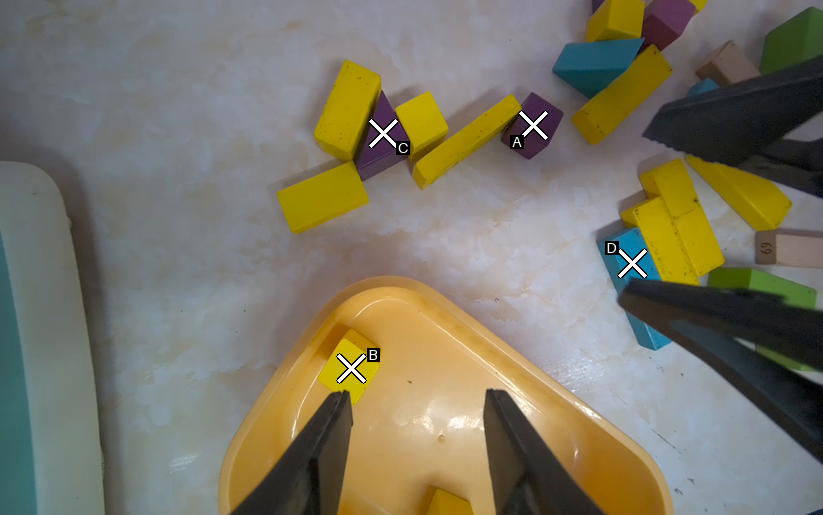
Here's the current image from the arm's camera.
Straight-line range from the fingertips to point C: 16.7 cm.
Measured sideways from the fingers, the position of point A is 8.8 cm right.
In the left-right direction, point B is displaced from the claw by 4.1 cm left.
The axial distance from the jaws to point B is 7.1 cm.
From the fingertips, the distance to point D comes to 22.5 cm.
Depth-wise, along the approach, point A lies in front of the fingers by 16.8 cm.
